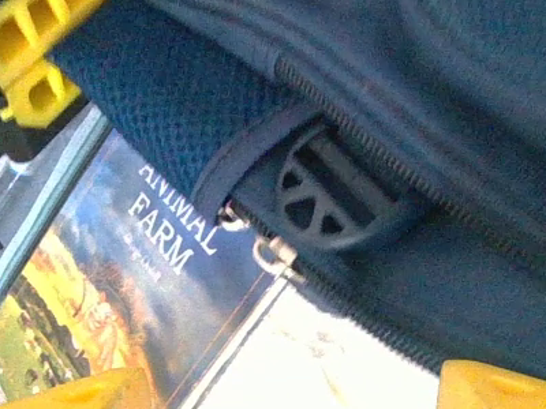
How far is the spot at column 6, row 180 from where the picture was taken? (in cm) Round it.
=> 38 cm.
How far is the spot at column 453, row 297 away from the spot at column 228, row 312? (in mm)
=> 147 mm.
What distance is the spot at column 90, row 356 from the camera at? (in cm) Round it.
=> 29 cm.
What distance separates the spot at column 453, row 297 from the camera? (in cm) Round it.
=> 12 cm.
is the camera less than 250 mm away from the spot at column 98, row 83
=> Yes.
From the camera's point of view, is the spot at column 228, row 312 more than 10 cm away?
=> Yes.
